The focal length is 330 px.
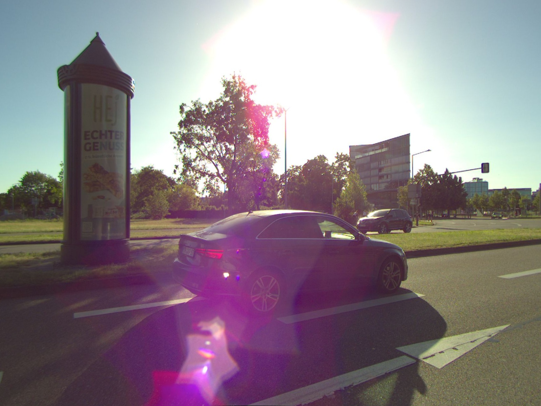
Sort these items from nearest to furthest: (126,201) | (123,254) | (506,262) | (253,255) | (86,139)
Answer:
(123,254), (253,255), (86,139), (126,201), (506,262)

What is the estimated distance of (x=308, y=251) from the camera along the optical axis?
4955mm

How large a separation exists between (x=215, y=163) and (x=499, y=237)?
17.1m

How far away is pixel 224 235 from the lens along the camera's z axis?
4.39m

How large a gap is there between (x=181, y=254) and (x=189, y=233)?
1.03 feet

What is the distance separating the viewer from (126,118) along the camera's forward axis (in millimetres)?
8148

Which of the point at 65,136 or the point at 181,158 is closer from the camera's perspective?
the point at 65,136

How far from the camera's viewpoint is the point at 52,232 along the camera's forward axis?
2059 centimetres

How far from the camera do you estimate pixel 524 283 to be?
22.5 ft

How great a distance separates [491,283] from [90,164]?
343 inches

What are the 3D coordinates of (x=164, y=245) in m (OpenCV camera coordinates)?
(-1.26, 0.48, 3.89)

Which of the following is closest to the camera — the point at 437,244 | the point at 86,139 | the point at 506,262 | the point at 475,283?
the point at 475,283

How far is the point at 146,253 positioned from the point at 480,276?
22.8 feet

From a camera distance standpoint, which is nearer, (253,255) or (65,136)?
(253,255)

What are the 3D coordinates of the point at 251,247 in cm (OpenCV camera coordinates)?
(-26, 58, 445)

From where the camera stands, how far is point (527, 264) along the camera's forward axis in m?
8.91

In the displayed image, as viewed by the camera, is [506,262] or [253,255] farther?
[506,262]

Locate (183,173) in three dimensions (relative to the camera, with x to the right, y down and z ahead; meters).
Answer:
(-6.85, -2.25, 25.79)

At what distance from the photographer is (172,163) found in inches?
1027

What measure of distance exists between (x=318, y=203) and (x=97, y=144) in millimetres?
73528

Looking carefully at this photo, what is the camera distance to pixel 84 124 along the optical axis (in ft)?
23.9

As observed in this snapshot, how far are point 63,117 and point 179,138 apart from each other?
15.5m

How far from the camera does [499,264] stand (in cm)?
902
